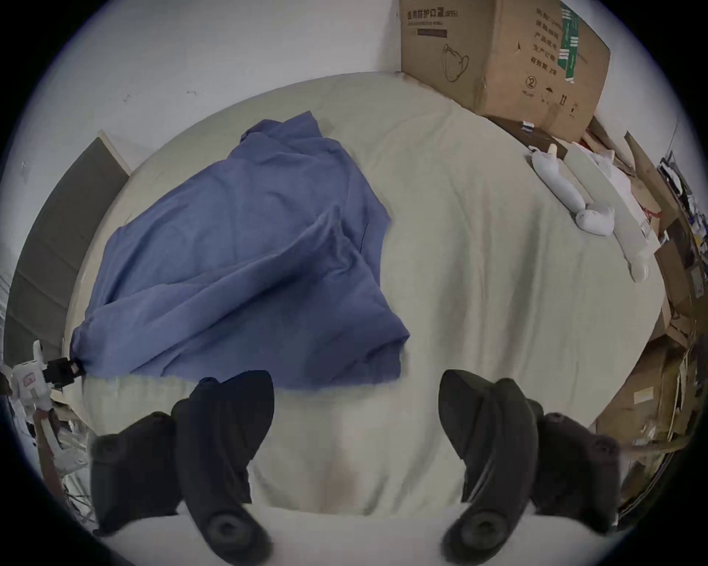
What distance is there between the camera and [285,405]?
13.8 centimetres

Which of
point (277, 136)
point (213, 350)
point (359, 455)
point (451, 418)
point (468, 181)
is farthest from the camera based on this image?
point (277, 136)

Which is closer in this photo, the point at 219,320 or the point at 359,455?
the point at 359,455

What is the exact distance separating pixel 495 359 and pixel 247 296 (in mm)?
238

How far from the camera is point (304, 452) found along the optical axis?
0.122m

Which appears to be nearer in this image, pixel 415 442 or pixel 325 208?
pixel 415 442

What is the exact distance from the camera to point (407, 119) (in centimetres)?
30.3

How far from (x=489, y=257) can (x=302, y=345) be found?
19.8 centimetres

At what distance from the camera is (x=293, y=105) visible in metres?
0.395

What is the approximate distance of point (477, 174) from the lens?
228mm

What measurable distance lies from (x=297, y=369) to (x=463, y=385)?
142mm

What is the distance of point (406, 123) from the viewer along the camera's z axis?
29.3 cm

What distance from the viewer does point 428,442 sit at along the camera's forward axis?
0.119 meters

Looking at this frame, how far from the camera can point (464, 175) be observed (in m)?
0.227

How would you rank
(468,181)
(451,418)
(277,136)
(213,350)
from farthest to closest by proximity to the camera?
(277,136) → (468,181) → (213,350) → (451,418)

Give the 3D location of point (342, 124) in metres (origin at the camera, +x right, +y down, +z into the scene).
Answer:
(-0.020, -0.283, 0.304)

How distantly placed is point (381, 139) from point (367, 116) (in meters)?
0.106

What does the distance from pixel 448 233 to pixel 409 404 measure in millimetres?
158

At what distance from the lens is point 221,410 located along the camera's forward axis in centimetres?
6.4

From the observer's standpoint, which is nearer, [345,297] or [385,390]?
[385,390]

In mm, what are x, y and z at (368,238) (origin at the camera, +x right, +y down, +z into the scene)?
(14, -42, 193)

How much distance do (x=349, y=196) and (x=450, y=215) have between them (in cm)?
11.2

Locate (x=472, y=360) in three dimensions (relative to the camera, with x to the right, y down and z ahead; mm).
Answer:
(92, 60, 139)
